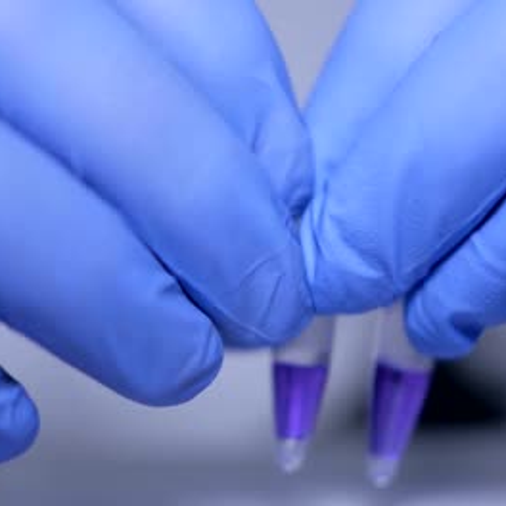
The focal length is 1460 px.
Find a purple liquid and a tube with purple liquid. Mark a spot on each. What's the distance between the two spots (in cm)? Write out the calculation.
Purple liquid: pixel (395, 409), depth ≈ 16.7 cm
Tube with purple liquid: pixel (393, 395), depth ≈ 16.7 cm
Difference across the image ≈ 0.2 cm
Depth difference = 16.7 - 16.7 = 0.0 cm
Distance = √(difference across the image² + depth difference²) = √(0.2² + 0.0²) = 0.2 cm
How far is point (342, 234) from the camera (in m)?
0.15
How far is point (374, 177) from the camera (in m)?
0.15
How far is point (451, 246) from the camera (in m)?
0.15
